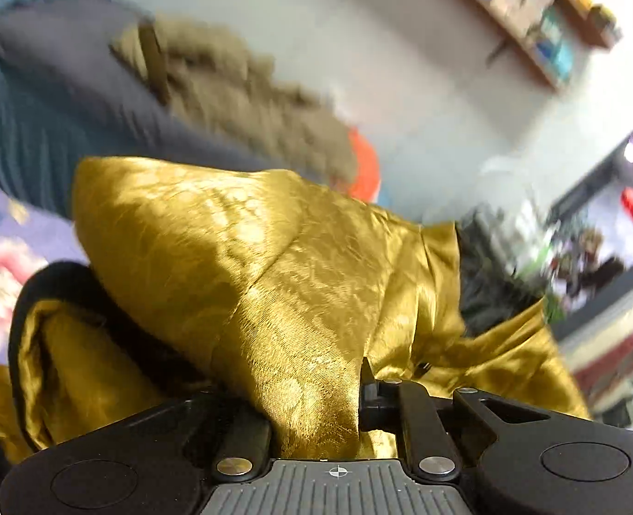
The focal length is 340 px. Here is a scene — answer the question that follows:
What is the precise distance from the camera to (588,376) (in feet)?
5.839

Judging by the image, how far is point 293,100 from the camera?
0.835 meters

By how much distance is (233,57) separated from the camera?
0.842 m

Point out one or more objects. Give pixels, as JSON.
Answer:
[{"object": "gold jacket", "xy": [276, 265]}]

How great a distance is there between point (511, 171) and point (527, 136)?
180 millimetres

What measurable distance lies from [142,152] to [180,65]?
277mm

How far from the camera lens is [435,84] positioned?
1184mm

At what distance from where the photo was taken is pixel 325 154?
0.842m

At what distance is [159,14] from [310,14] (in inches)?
25.82

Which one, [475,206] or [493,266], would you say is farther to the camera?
[475,206]

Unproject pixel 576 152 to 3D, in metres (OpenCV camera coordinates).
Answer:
(1.161, -0.503, 1.179)

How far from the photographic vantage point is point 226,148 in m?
0.763

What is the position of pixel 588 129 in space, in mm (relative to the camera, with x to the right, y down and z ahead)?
(1192, -603, 1094)

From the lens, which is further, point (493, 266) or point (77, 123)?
point (493, 266)

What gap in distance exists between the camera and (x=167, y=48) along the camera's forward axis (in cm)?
80.2

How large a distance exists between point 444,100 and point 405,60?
22.1 cm

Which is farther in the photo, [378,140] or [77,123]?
[378,140]

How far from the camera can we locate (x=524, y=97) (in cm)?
111.7
